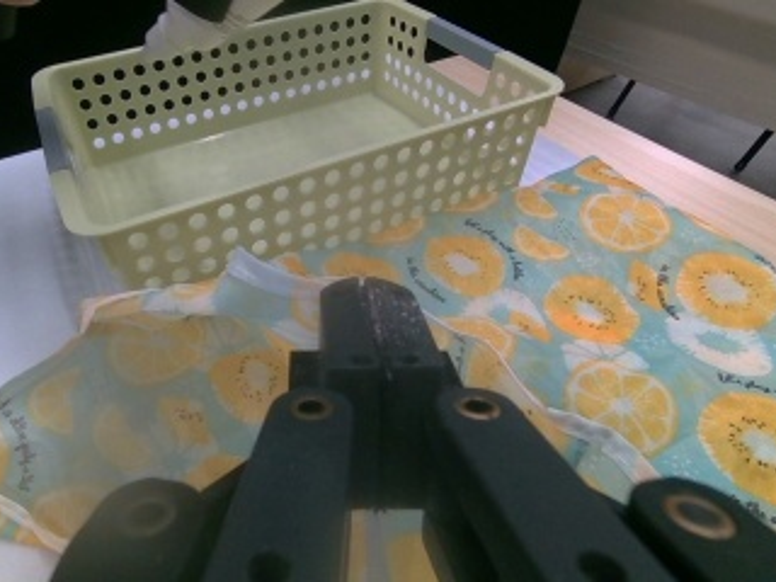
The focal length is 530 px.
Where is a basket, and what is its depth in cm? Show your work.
Position in the image: (287, 204)
Opposite edges: (53, 187), (556, 81)
Size in pixels = √((556 − 53)² + (187 − 81)²) = 514 px
Physical size ≈ 29.0 cm
Distance = focal length × physical size ÷ size in pixels = 530 × 29.0 ÷ 514 = 29.9 cm
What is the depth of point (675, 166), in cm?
41.8
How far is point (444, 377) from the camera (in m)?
0.083
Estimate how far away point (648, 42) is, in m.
1.355
